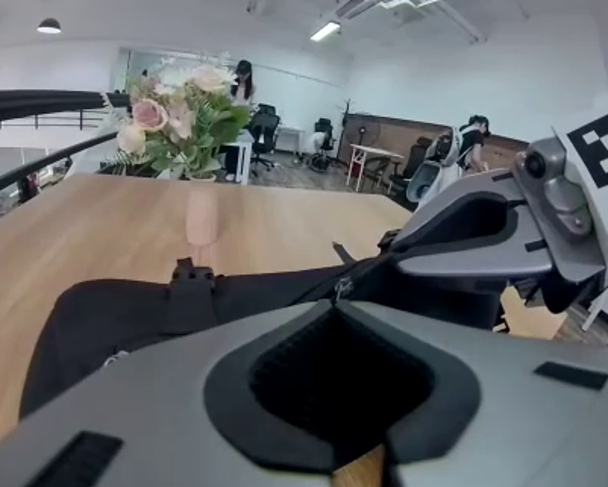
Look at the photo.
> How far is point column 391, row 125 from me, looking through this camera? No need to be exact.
3.66 m
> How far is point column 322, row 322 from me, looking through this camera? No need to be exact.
0.10 m
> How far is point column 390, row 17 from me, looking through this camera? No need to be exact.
2.49 m
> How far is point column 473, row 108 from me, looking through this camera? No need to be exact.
2.25 m
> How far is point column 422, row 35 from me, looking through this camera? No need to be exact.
2.58 m
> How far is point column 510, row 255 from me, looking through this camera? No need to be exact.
0.11 m
